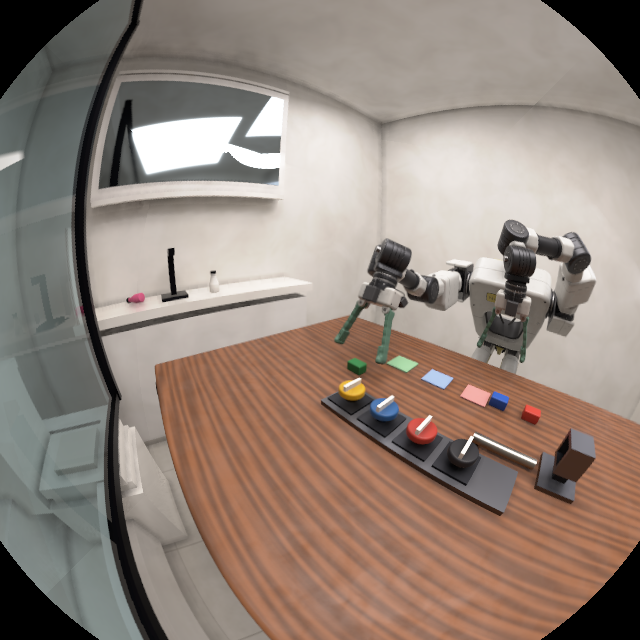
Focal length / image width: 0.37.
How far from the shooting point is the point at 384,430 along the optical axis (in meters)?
0.36

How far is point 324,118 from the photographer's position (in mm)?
1604

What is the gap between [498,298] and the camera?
1.566ft

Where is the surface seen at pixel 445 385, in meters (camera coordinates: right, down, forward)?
(0.302, 0.158, 0.494)

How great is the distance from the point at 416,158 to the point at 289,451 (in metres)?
2.66

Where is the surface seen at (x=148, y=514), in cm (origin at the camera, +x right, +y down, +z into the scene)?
(-63.4, 71.9, 48.0)

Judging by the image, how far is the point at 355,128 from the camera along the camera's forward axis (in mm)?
1846

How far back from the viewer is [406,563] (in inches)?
5.85

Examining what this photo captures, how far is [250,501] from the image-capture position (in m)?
0.24

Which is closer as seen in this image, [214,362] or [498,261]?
[214,362]

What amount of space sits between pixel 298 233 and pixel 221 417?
5.547 feet

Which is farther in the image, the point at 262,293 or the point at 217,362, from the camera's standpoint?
the point at 262,293

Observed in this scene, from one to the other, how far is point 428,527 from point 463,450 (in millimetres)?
119

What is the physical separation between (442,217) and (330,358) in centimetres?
201.1

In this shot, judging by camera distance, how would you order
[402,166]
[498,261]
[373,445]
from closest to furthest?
[373,445] < [498,261] < [402,166]

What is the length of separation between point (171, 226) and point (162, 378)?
3.801 ft

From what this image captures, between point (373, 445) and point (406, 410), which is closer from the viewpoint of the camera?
point (373, 445)

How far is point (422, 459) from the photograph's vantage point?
0.29 m

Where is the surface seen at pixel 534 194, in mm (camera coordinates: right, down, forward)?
(1754, -1026, 1137)

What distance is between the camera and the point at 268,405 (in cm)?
44.3

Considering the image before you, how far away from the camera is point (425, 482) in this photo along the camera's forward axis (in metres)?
0.26

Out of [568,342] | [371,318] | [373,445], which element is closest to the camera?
[373,445]

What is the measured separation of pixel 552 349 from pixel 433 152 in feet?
7.02
